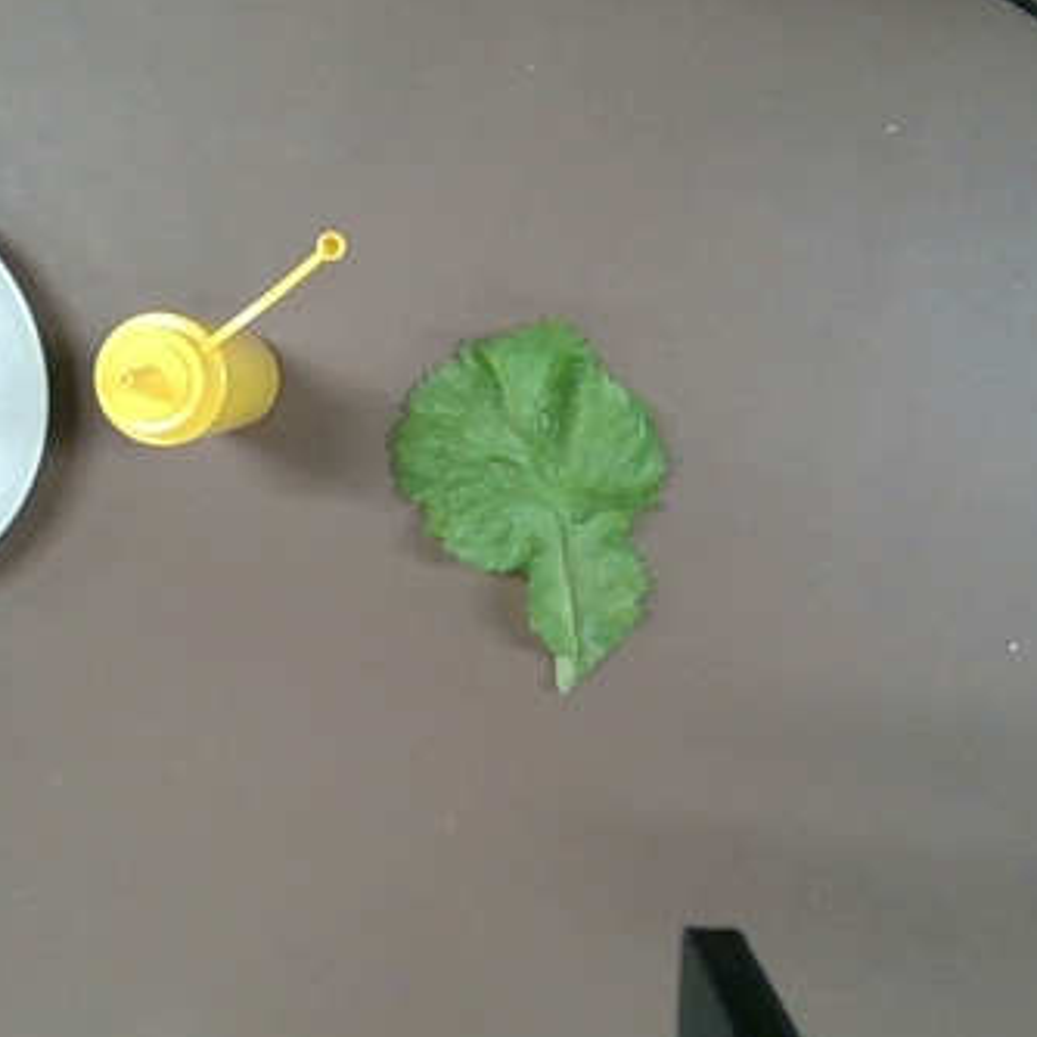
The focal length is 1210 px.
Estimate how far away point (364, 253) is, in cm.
55.8
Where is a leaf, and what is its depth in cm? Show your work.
Location: (529, 457)
Edges: (448, 362), (641, 593)
Span in pixels = √((641 - 448)² + (593 - 362)²) = 301 px
Physical span ≈ 14.0 cm
Depth = focal length · physical span / span in pixels = 1210 · 14.0 / 301 = 56.3 cm
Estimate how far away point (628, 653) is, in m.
0.575
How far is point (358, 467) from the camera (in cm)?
57.0
